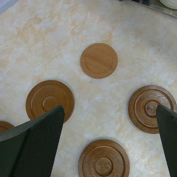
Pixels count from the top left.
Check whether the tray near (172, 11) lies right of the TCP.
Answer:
yes
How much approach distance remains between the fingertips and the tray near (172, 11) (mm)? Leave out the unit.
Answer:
342
